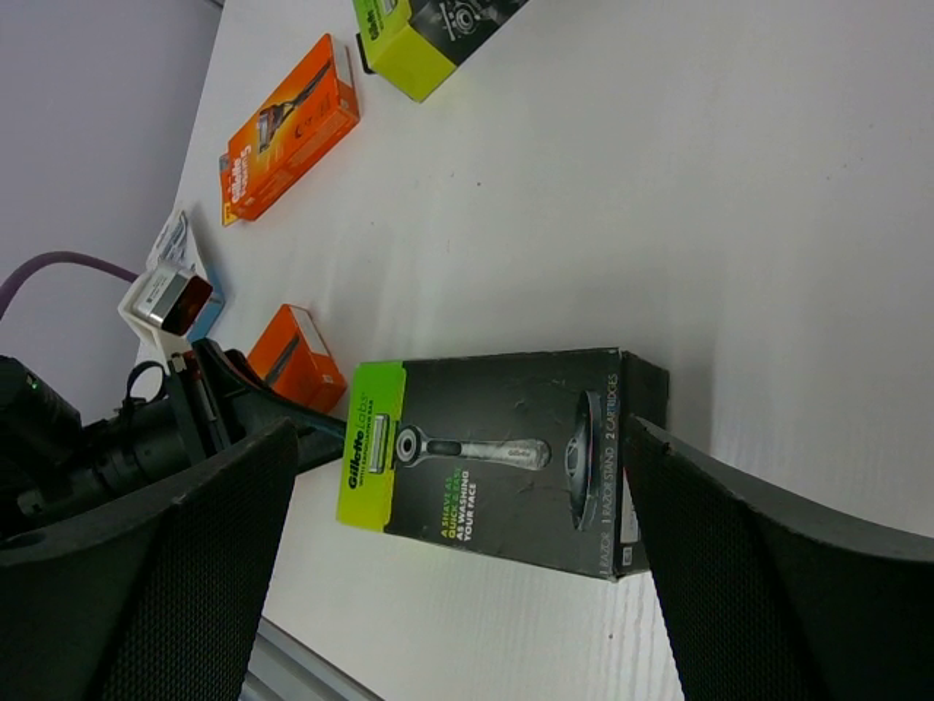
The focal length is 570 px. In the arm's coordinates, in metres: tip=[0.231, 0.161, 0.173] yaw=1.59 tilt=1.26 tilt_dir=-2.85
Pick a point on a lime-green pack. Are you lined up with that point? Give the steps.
Lime-green pack: pixel (416, 40)
Where the gripper would land if lowered vertically: (681, 472)
Offset right in the image ≈ -0.134 m
Offset up in the image ≈ 0.309 m
Image right, in the arm's axes = (cos(yaw), sin(yaw)) = (cos(1.59), sin(1.59)) = (-0.019, 1.000)
Image up, in the arm's axes = (-sin(yaw), cos(yaw)) = (-1.000, -0.019)
Move = offset right · image right + offset up · image up = -0.134 · (-0.019, 1.000) + 0.309 · (-1.000, -0.019) = (-0.306, -0.140) m
Target = tip + move = (0.231, 0.161) + (-0.306, -0.140) = (-0.075, 0.021) m
Distance to move = √((-0.306)² + (-0.140)²) = 0.337 m
Lined up (within 0.02 m)? 0.337 ≥ 0.02, so no
